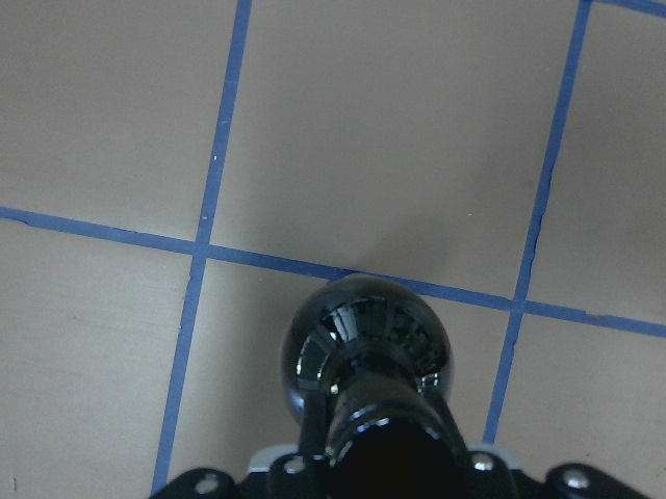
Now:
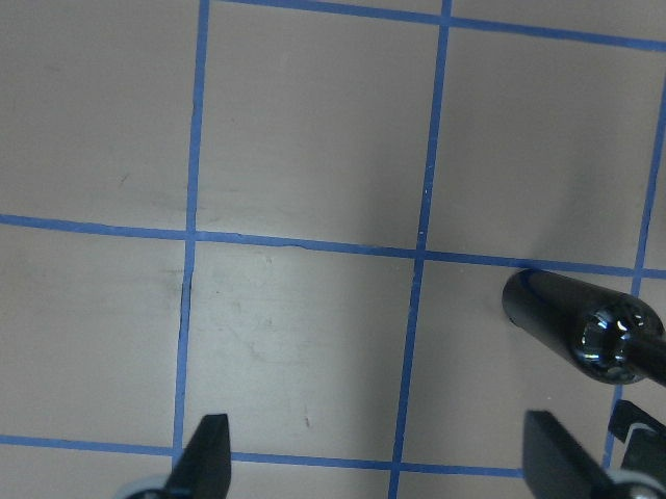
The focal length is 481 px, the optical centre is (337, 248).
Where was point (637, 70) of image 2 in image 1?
[532, 17]
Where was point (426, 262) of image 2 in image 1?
[209, 262]
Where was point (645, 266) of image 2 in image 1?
[529, 298]
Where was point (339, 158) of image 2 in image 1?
[88, 96]
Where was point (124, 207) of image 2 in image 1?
out of view
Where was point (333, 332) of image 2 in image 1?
[62, 353]
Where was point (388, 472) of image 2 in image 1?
out of view
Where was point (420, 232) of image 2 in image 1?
[203, 217]
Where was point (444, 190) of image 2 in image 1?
[243, 159]
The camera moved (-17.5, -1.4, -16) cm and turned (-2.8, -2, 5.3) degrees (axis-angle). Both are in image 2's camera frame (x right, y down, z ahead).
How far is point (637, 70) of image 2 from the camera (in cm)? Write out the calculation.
Match in image 1: (532, 17)
Lens distortion: small
Without the rotation = (532, 17) rotated by (2.8, 2, -5.3) degrees = (533, -35)
Disparity in y = -35 - 70 = -105 px
Pixels from centre = -35 - 248 = -283 px
Depth = (focal length * move down - pixels from centre * move ahead) / disparity = (481 * (-1.4) - (-283) * (-16)) / (-105) = (-673.4 - 4528) / (-105) = -5201.4 / (-105) = 49.5 cm
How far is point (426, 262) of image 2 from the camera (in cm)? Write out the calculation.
Match in image 1: (209, 262)
Lens distortion: small
Without the rotation = (209, 262) rotated by (2.8, 2, -5.3) degrees = (228, 249)
Disparity in x = 228 - 426 = -198 px
Pixels from centre = 228 - 337 = -109 px
Depth = (focal length * move right - pixels from centre * move ahead) / disparity = (481 * (-17.5) - (-109) * (-16)) / (-198) = (-8417.5 - 1744) / (-198) = -10161.5 / (-198) = 51.3 cm
